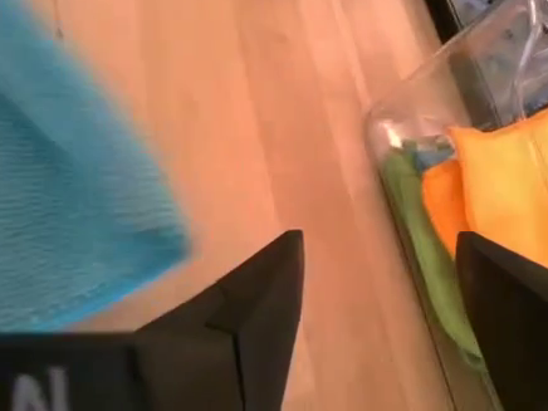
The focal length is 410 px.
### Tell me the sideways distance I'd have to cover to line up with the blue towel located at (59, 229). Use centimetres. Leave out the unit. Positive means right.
-8.8

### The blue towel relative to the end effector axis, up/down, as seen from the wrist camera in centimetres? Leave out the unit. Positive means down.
-0.4

